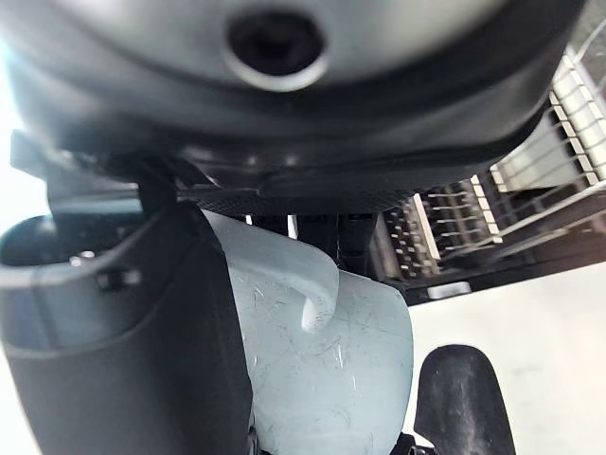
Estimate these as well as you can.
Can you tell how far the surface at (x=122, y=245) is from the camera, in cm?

Approximately 4.2 centimeters

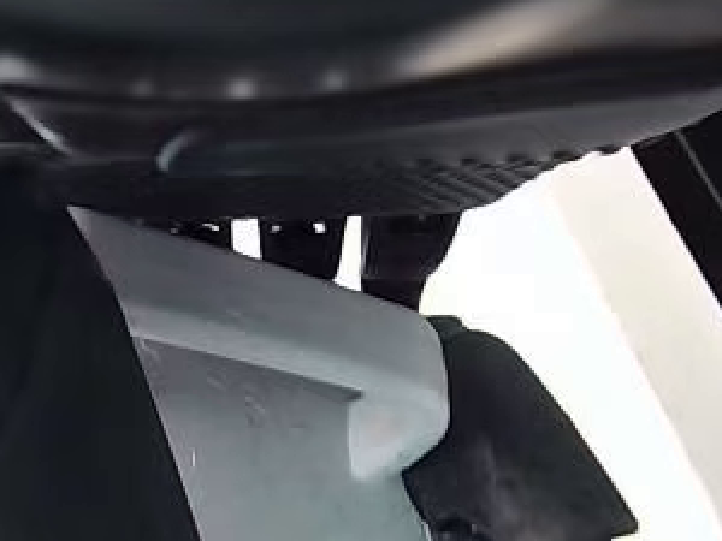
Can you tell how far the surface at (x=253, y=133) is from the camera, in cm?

Approximately 6.1 centimeters

